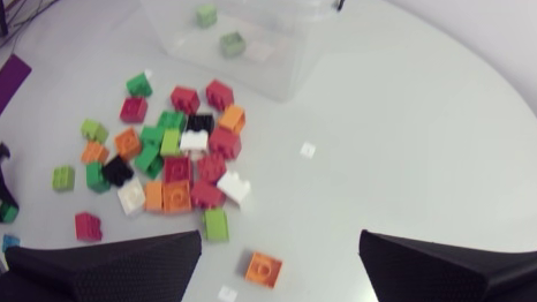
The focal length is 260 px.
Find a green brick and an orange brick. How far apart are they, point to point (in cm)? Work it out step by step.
Green brick: pixel (213, 218), depth ~ 25.8 cm
Orange brick: pixel (176, 199), depth ~ 27.6 cm
Difference across the image ~ 5.1 cm
Depth difference = 27.6 - 25.8 = 1.8 cm
Distance = sqrt(difference across the image**2 + depth difference**2) = sqrt(5.1**2 + 1.8**2) = 5.4 cm
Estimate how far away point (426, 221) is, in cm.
30.4
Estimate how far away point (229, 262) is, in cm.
27.2
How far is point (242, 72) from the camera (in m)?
0.327
